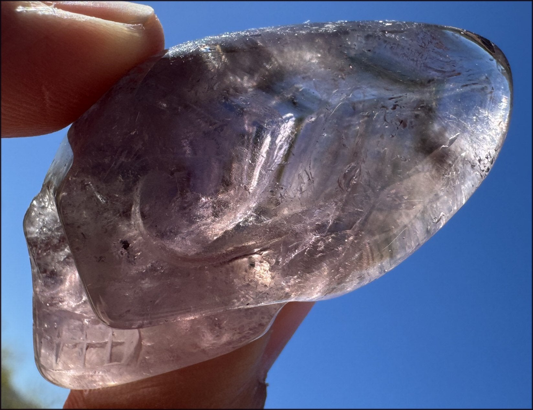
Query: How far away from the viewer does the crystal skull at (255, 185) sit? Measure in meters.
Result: 0.077 m
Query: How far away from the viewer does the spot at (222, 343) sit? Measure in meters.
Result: 0.084 m
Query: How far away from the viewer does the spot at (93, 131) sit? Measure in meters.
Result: 0.077 m
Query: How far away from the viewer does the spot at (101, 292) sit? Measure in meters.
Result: 0.077 m
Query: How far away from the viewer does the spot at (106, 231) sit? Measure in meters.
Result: 0.077 m
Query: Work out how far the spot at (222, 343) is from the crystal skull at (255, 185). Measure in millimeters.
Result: 20 mm
